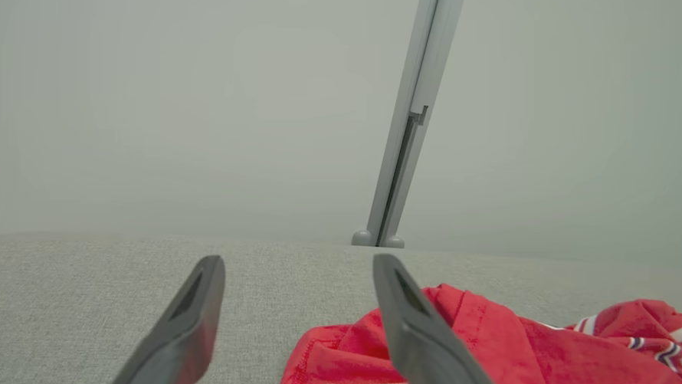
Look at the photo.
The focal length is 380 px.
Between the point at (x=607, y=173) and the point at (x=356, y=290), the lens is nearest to the point at (x=356, y=290).
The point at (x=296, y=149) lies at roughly 28.2 in from the camera.
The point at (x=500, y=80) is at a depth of 28.2 in.
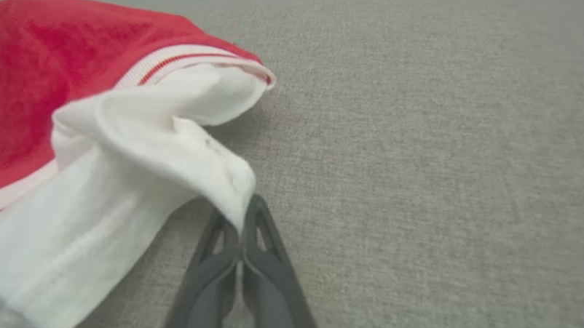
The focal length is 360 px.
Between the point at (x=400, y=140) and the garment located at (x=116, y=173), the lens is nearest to the garment located at (x=116, y=173).
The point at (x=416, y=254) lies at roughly 4.7 in from the camera.
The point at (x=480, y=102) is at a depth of 6.8 in.
